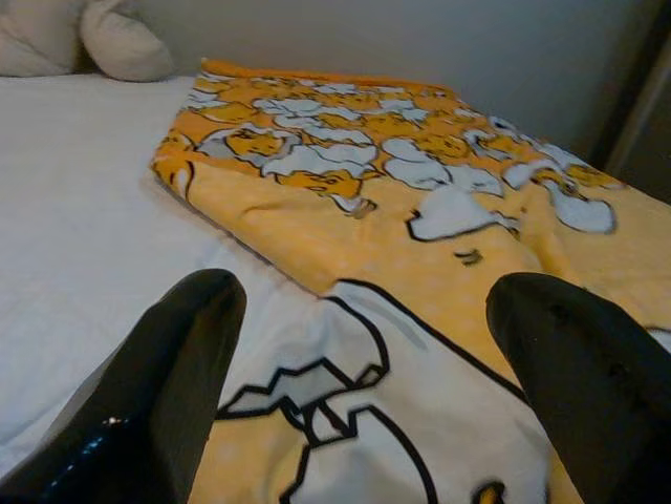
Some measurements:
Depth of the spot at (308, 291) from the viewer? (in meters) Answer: That's 0.396 meters.
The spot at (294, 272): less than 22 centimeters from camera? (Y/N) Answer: N.
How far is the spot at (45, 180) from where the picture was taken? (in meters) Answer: It's 0.565 meters away.
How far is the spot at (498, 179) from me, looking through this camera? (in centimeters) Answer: Maybe 69.5 centimeters.
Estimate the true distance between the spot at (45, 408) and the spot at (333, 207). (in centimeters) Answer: Somewhere around 34.2 centimeters.
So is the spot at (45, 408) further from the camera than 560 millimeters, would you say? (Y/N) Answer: N.
